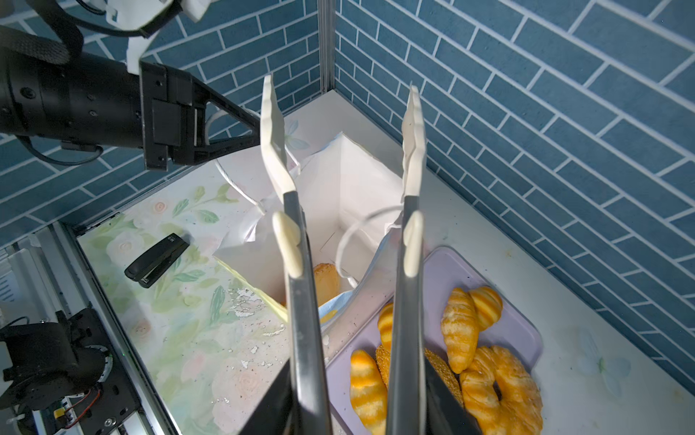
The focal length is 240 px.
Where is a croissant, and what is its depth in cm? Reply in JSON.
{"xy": [459, 320], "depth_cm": 43.9}
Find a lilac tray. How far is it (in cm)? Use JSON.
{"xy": [450, 274], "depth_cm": 54.1}
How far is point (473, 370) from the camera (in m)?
0.43
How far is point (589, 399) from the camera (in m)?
0.47
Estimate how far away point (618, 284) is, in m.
0.49
